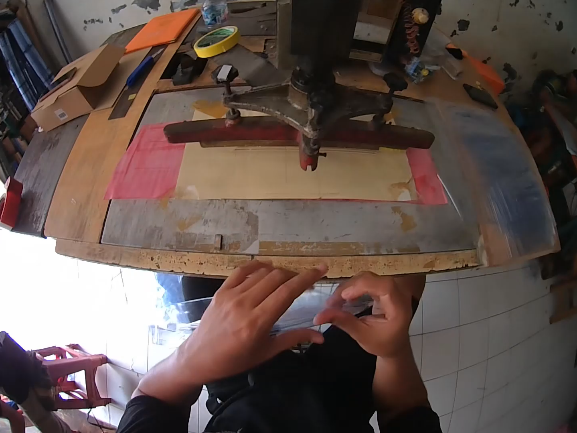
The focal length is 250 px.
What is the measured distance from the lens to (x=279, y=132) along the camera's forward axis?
393mm

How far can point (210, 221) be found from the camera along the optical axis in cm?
38.9

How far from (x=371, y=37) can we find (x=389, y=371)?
64.0 cm

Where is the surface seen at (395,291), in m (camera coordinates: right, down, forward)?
(0.102, 0.071, 0.210)

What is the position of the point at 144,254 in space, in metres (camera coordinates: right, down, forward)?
(-0.243, 0.066, 0.363)

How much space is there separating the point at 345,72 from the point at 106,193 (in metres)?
0.656

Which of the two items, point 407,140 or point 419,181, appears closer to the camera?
point 407,140

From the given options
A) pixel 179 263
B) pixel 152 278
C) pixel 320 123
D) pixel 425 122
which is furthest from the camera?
pixel 152 278

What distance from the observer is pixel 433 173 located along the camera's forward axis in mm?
447

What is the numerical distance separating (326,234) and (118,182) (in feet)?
1.367

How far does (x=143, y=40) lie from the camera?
615mm

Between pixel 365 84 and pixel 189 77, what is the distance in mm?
455

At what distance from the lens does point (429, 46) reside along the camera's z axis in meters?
0.469

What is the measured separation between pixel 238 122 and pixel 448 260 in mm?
446

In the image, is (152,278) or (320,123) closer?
(320,123)

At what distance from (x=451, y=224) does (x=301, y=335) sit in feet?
1.184

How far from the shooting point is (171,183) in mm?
413

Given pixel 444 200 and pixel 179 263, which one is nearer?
pixel 179 263

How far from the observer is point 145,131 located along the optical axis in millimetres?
465

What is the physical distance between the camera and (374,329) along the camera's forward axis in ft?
0.776

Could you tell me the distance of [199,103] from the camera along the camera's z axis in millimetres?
498

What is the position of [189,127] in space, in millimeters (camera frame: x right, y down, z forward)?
(-165, -150, 373)

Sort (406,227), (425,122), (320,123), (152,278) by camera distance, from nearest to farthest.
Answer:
(320,123) → (406,227) → (425,122) → (152,278)
